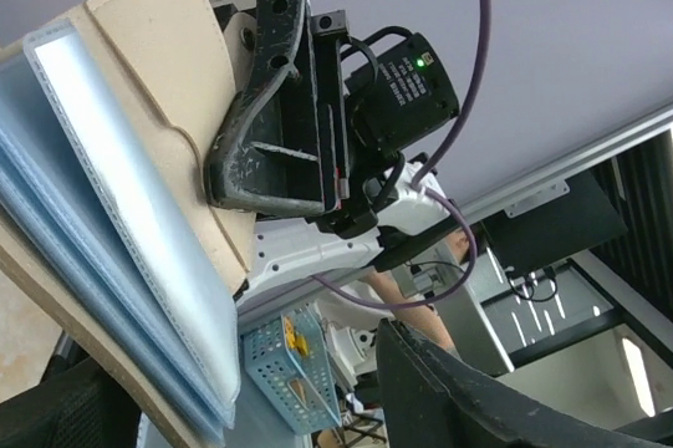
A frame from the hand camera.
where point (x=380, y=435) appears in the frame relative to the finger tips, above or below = Below.
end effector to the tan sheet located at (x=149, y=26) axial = 0.075 m.
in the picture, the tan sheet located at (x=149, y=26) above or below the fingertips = Above.
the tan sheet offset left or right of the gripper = Left: 0.036 m.
